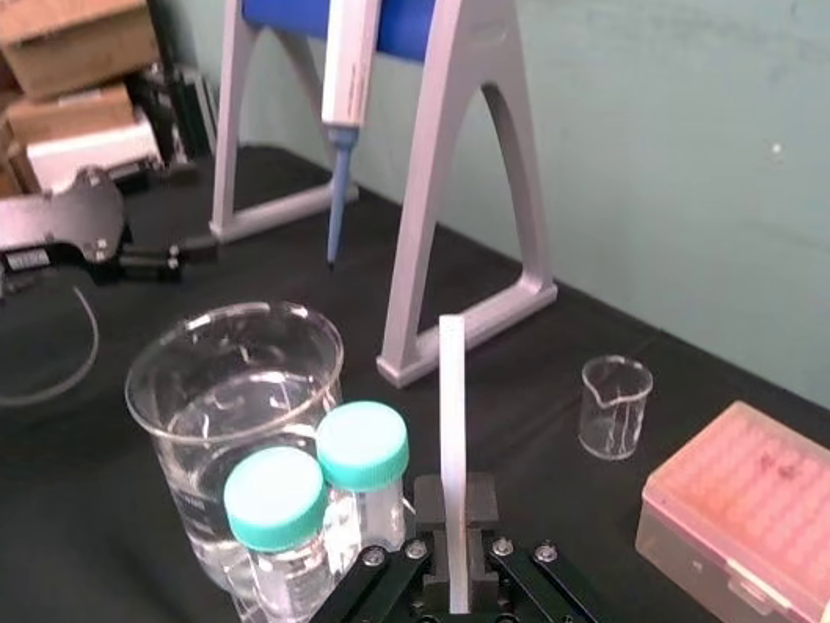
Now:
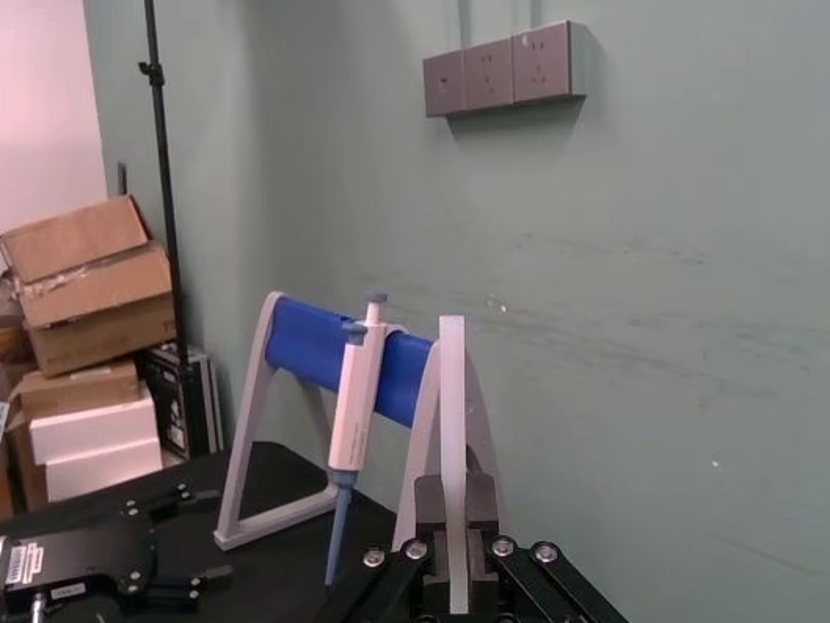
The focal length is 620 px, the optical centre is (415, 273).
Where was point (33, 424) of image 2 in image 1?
[31, 152]
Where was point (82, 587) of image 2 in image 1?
[44, 257]
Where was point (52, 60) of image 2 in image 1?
out of view
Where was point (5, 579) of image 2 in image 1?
out of view
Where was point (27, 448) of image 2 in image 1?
[31, 176]
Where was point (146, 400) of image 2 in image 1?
[144, 127]
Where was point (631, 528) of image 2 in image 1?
[663, 226]
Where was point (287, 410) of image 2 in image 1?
[292, 130]
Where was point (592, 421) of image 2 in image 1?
[633, 109]
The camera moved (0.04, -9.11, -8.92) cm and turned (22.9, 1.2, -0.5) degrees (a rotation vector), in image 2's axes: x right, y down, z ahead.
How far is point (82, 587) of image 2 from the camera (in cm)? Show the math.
Same point in image 1: (44, 257)
Lens distortion: small
Corrected for the turn = (44, 257) rotated by (-22.9, -1.2, 0.5) degrees = (-3, 514)
Shift in x = -3 - 82 = -85 px
Pixels from centre = -3 - 415 = -418 px
Depth = (focal length * move right - pixels from centre * move ahead) / shift = (620 * 0.04 - (-418) * (-8.92)) / (-85) = (24.8 - 3728.56) / (-85) = -3703.76 / (-85) = 43.6 cm
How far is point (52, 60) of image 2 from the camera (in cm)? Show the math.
Same point in image 1: out of view, so can't triangulate
Estimated depth: about 233.0 cm
